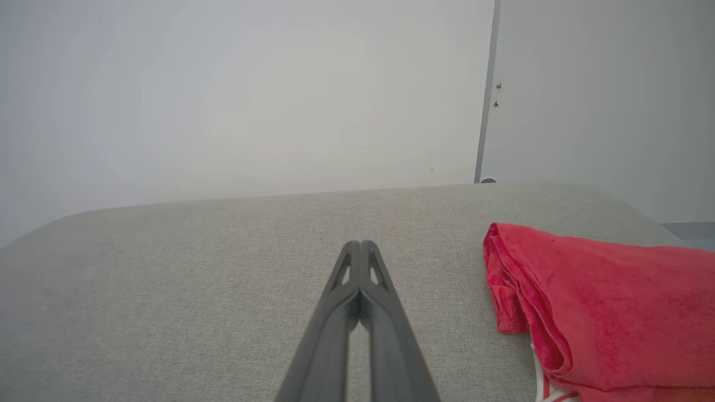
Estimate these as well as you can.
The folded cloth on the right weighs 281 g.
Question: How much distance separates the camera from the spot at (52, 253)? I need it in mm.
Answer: 427

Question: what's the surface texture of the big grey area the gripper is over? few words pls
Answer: fine, speckled fabric-like weave

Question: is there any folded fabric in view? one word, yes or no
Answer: Yes

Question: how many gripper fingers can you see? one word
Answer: Two

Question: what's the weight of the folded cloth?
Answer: The folded cloth weighs 281 g.

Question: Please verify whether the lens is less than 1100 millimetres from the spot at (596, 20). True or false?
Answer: true

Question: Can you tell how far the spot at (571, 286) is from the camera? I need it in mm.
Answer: 198

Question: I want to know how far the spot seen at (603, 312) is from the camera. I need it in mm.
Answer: 180

